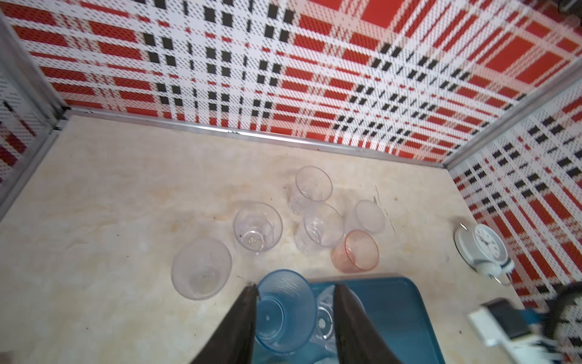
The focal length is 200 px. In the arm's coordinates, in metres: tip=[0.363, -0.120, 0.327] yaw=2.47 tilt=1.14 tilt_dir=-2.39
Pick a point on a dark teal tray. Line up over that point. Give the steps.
Dark teal tray: at (391, 297)
Where the gripper would land: (237, 331)
Gap right in the image ≈ 0.317 m
Gap up in the image ≈ 0.061 m
Image right, in the arm's axes = (cos(yaw), sin(yaw)) = (cos(2.47), sin(2.47)) = (-0.783, 0.622)
Image up, in the arm's axes = (-sin(yaw), cos(yaw)) = (-0.622, -0.783)
Move = gap right × image right + gap up × image up = 0.317 × (-0.783, 0.622) + 0.061 × (-0.622, -0.783) = (-0.286, 0.149) m
Target = tip + move = (0.363, -0.120) + (-0.286, 0.149) = (0.077, 0.029) m
Length of the move = √((-0.286)² + 0.149²) = 0.322 m
Already lined up (within 0.02 m)? 0.322 ≥ 0.02, so no
